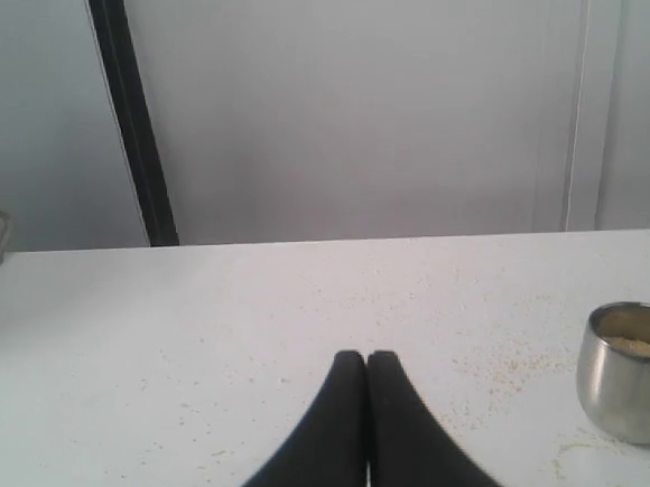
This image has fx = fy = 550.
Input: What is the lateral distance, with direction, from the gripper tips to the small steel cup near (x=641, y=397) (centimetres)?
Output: right 17.3
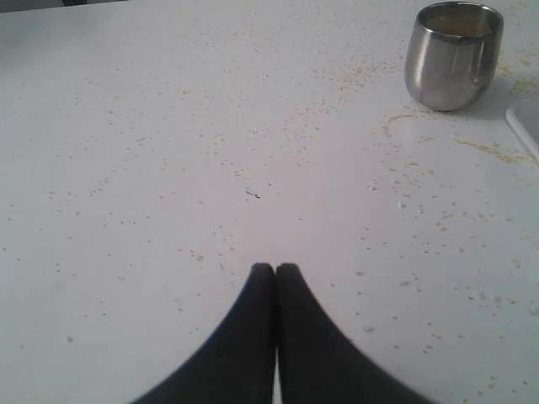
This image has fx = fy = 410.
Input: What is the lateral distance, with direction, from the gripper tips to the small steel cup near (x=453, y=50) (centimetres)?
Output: right 14.4
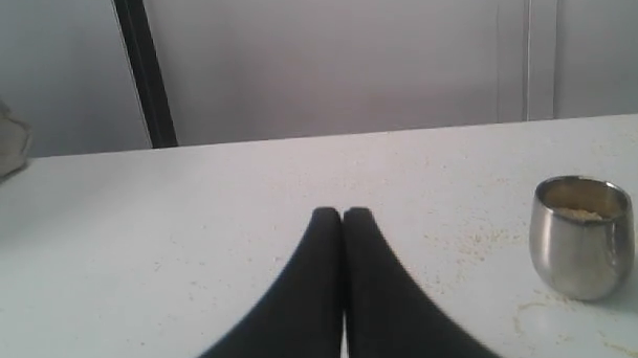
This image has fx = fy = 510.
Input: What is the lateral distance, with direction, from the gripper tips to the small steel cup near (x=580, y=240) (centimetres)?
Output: right 17.5
